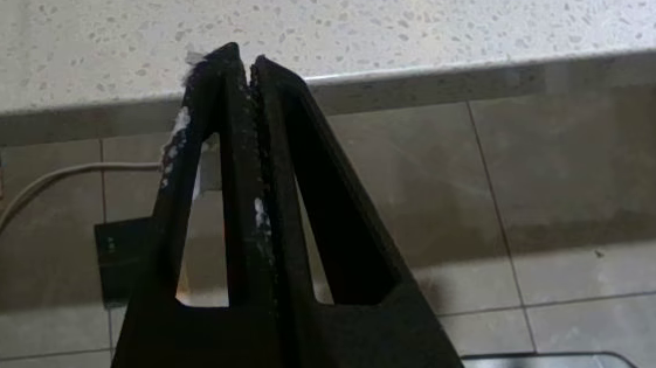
Guess how far point 475,207 is from the lens.
125 cm

How far apart are point 475,207 and point 480,118 in real space, point to point?
15 cm

Give the depth of point 480,118 relative to the camera.
131 cm

